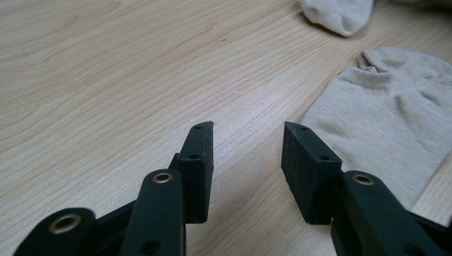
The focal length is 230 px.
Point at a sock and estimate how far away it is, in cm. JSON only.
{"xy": [342, 15], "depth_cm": 23.2}
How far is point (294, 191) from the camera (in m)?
0.092
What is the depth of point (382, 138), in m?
0.157
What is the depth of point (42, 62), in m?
0.189
